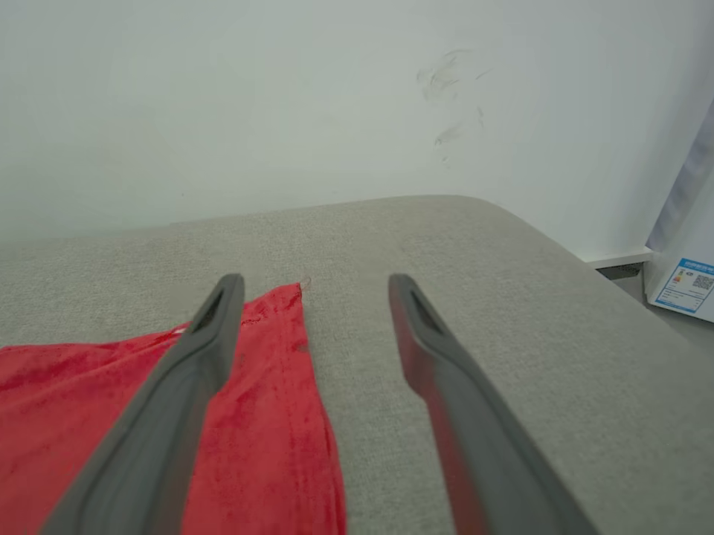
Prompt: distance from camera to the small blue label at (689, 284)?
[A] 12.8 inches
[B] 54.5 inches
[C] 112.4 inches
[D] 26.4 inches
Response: D

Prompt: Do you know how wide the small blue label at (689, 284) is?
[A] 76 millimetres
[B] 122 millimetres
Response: A

